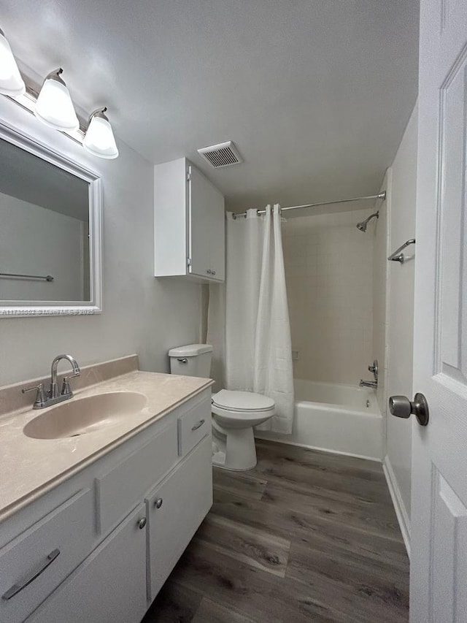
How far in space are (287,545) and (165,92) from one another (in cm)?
220

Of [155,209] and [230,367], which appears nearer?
[155,209]

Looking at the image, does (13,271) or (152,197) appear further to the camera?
(152,197)

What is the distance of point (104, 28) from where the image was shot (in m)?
0.87

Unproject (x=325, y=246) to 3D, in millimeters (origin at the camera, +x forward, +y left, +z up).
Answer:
(2791, -1011, 717)

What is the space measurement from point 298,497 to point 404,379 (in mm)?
949

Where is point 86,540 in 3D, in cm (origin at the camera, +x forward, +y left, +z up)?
(65, 38, -59)

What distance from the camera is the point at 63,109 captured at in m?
1.02

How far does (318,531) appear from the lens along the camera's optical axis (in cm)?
131

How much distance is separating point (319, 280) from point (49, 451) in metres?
2.70

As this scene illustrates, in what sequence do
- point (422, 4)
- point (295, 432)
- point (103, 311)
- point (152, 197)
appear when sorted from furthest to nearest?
point (295, 432) → point (152, 197) → point (103, 311) → point (422, 4)

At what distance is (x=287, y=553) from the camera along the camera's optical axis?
1193 mm

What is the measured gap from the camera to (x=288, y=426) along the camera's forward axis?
2.06 meters

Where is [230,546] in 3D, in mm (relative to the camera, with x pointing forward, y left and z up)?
(1226, 12, -1139)

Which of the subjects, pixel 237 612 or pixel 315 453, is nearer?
pixel 237 612

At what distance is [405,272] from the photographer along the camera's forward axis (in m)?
1.39

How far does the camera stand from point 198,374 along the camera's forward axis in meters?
1.94

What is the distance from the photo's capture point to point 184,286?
211 centimetres

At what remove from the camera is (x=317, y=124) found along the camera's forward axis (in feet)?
4.33

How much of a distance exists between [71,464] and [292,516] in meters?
1.31

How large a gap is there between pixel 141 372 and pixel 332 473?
58.3 inches

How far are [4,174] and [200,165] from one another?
1.12 meters

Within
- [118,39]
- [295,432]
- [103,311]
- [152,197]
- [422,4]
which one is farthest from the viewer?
[295,432]
